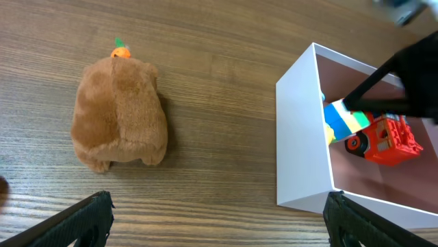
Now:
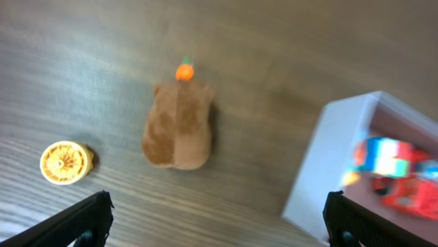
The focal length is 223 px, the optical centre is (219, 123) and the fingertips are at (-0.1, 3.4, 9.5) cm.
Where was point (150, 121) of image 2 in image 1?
[80, 90]
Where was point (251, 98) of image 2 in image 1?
[201, 86]
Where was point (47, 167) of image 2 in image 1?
out of view
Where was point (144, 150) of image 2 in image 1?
[75, 132]
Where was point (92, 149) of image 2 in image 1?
out of view
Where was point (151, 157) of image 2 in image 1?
[86, 137]
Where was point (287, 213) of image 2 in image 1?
[281, 199]
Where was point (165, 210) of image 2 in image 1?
[125, 233]
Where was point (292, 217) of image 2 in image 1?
[289, 200]
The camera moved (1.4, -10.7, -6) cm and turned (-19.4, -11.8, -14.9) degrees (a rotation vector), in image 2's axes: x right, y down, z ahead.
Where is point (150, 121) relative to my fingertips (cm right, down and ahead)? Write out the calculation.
Same point in image 1: (80, 90)
Lens distortion: small
With the camera's turn undone = (80, 90) rotated by (19.4, 11.8, 14.9) degrees = (146, -18)
Parallax in y = -18 − 121 = -139 px
Pixels from centre = -18 − 123 = -141 px
Depth = (focal length × move down − pixels from centre × move ahead) ÷ parallax = (223 × (-10.7) − (-141) × (-6)) ÷ (-139) = (-2386.1 − 846) ÷ (-139) = -3232.1 ÷ (-139) = 23.3 cm
Right of the camera = (x − centre x) × depth ÷ focal length = (150 − 219) × 23.3 ÷ 223 = -7.2 cm
Down from the camera = (y − centre y) × depth ÷ focal length = (121 − 123) × 23.3 ÷ 223 = -0.2 cm
From the fingertips = (right, down, depth) − fingertips = (-7.2, -0.2, 23.3) − (-0.1, 3.4, 9.5) = (-7.1, -3.6, 13.8) cm
Between the fingers? no
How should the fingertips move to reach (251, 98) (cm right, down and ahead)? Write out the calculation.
Same point in image 1: (201, 86)
Lens distortion: small
With the camera's turn undone = (201, 86) rotated by (19.4, 11.8, 14.9) degrees = (270, 3)
Parallax in y = 3 − 98 = -95 px
Pixels from centre = 3 − 123 = -120 px
Depth = (focal length × move down − pixels from centre × move ahead) ÷ parallax = (223 × (-10.7) − (-120) × (-6)) ÷ (-95) = (-2386.1 − 720) ÷ (-95) = -3106.1 ÷ (-95) = 32.7 cm
Right of the camera = (x − centre x) × depth ÷ focal length = (251 − 219) × 32.7 ÷ 223 = 4.7 cm
Down from the camera = (y − centre y) × depth ÷ focal length = (98 − 123) × 32.7 ÷ 223 = -3.7 cm
From the fingertips = (right, down, depth) − fingertips = (4.7, -3.7, 32.7) − (-0.1, 3.4, 9.5) = (4.8, -7.1, 23.2) cm
Between the fingers? no
